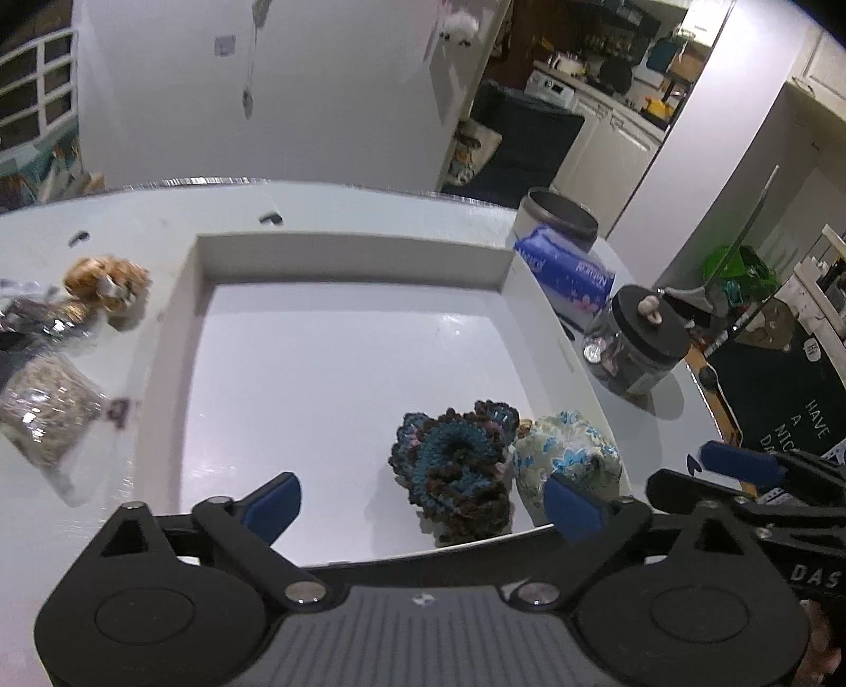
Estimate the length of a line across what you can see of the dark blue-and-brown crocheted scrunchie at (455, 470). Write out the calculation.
True span ≈ 8.3 cm
Opposite edges: (448, 408), (472, 541)
Span in pixels = sqrt((472 - 448)^2 + (541 - 408)^2) = 135 px
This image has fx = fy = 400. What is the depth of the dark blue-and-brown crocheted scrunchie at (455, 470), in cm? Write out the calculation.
Distance from the camera = focal length * true span / span in pixels = 400 * 8.3 / 135 = 24.6 cm
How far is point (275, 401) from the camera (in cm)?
27.9
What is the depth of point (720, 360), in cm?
128.7
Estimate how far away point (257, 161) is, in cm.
92.6
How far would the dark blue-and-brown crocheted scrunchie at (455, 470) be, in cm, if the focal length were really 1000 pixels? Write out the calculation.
Distance from the camera = focal length * true span / span in pixels = 1000 * 8.3 / 135 = 61.5 cm
